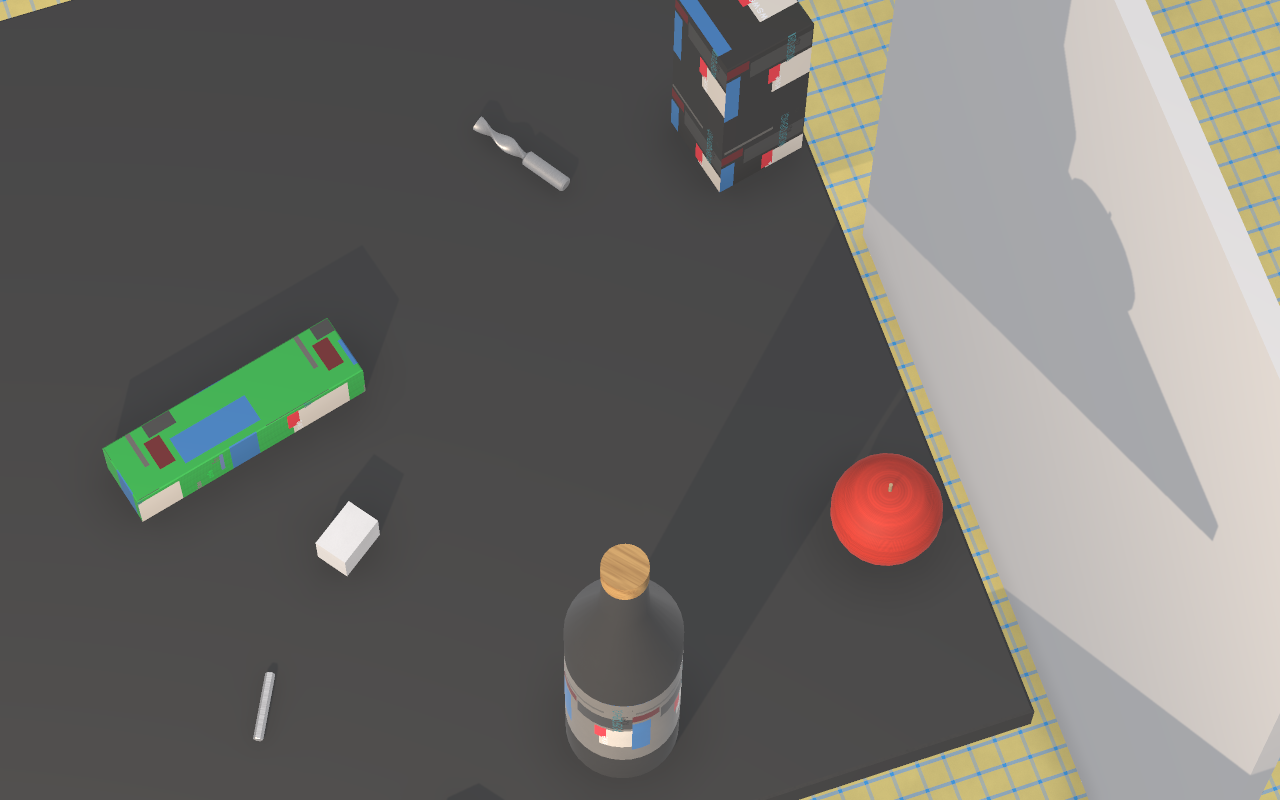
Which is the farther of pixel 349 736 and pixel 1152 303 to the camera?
pixel 1152 303

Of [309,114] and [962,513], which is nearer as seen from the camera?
[309,114]

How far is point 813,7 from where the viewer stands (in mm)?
4002

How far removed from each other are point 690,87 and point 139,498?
0.471 m

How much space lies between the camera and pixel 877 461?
9.202ft

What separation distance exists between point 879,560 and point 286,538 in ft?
1.327

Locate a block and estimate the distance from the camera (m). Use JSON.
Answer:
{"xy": [347, 538], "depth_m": 2.819}

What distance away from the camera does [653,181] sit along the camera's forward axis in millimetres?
2954

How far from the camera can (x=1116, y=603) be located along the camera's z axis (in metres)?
3.370

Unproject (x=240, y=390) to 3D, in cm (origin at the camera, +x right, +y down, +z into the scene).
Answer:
(-27.3, -0.6, 284.8)

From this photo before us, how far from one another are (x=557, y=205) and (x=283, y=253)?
0.642ft

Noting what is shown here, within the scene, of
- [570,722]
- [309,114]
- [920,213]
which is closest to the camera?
[570,722]

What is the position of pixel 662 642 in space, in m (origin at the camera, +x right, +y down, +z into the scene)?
(0.014, 0.151, 2.600)

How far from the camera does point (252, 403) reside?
284.4 cm

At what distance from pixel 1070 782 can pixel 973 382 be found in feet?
1.222

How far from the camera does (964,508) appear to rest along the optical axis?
12.482 feet

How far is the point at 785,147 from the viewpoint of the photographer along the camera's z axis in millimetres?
2948

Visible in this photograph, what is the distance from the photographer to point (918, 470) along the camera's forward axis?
280.5 centimetres
